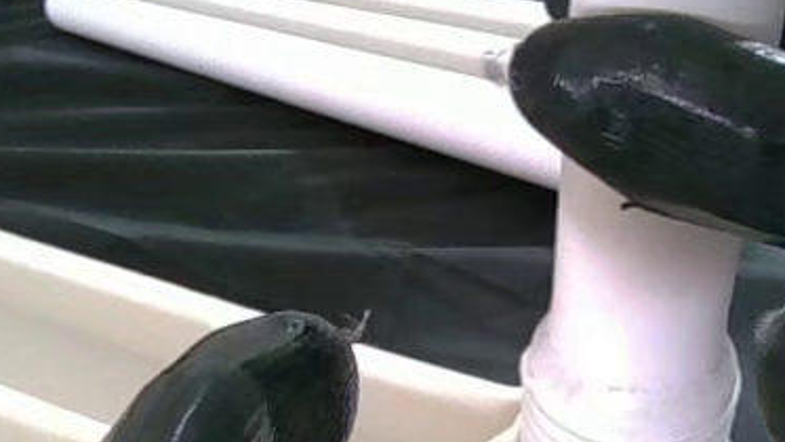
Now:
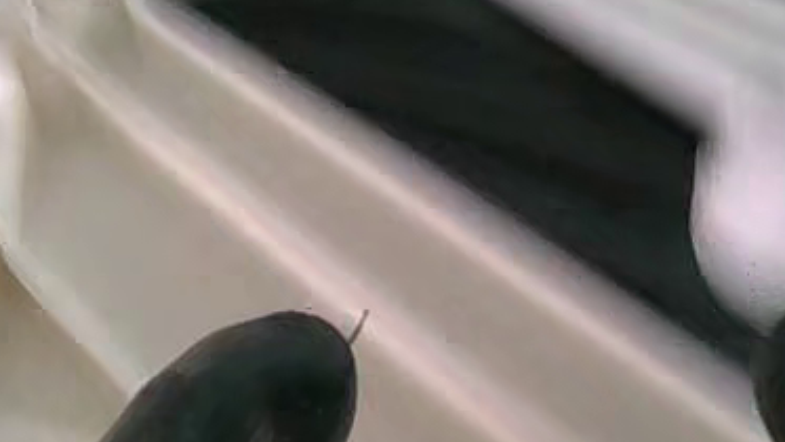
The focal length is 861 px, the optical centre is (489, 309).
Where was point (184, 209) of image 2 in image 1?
out of view
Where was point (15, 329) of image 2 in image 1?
out of view
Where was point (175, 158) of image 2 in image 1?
out of view
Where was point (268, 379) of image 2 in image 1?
on the gripper
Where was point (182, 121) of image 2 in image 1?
out of view
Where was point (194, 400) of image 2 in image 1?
on the gripper
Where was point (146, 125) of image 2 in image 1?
out of view
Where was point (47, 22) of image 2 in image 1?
out of view
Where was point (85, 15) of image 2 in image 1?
out of view
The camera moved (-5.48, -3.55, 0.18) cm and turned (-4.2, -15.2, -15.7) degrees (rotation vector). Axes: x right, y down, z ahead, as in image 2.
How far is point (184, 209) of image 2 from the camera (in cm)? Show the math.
In image 1: out of view, so can't triangulate
Estimated depth ≈ 33.6 cm
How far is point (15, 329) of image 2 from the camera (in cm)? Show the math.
In image 1: out of view, so can't triangulate
Estimated depth ≈ 29.4 cm
